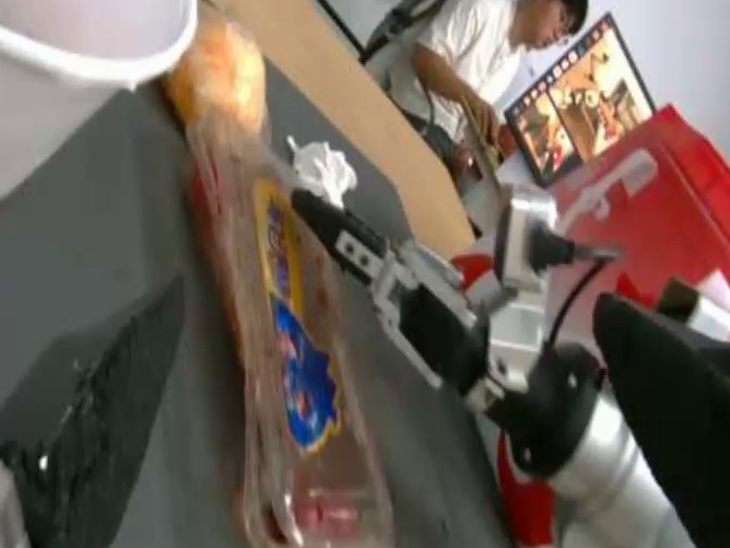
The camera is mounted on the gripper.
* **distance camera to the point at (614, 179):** 453 mm
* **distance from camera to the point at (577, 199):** 471 mm
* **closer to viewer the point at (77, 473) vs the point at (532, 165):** The point at (77, 473)
